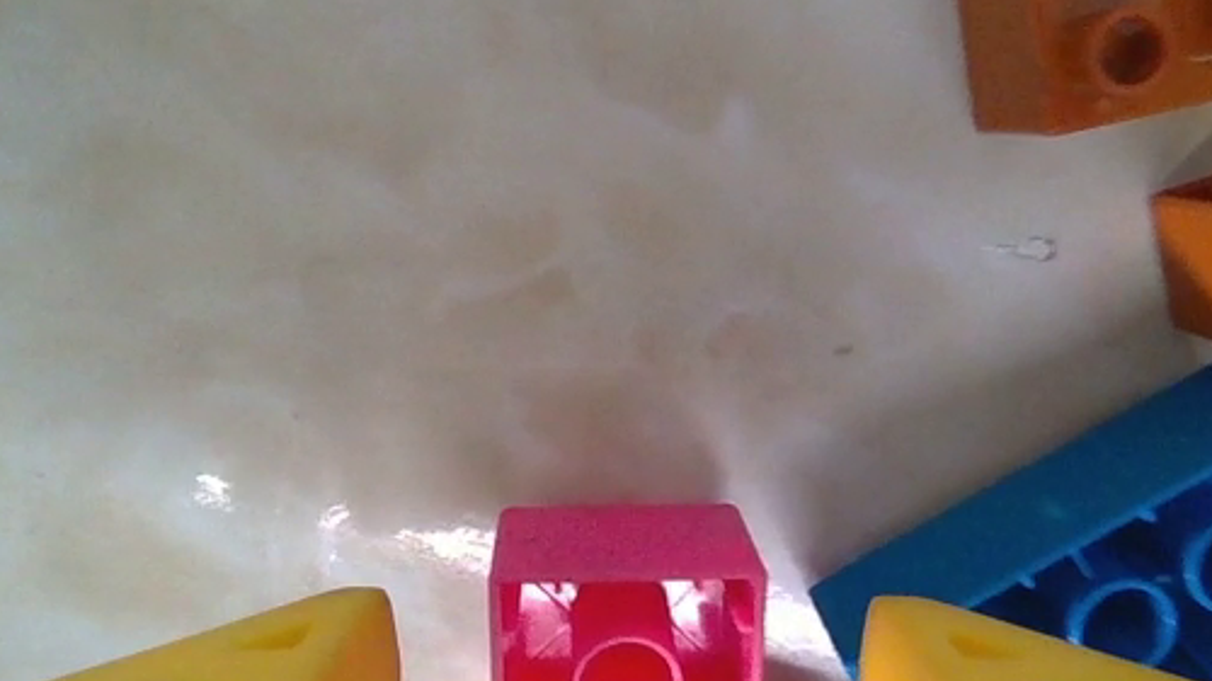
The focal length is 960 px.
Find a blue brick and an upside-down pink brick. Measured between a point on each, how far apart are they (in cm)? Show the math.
Blue brick: pixel (1147, 541), depth: about 11.9 cm
Upside-down pink brick: pixel (629, 655), depth: about 11.6 cm
Gap across the image: about 6.6 cm
Depth gap = 11.9 - 11.6 = 0.3 cm
Total distance = sqrt(gap across the image^2 + depth gap^2) = sqrt(6.6^2 + 0.3^2) = 6.6 cm
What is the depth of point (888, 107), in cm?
12.3
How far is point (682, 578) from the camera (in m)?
0.109
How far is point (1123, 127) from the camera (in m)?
0.125
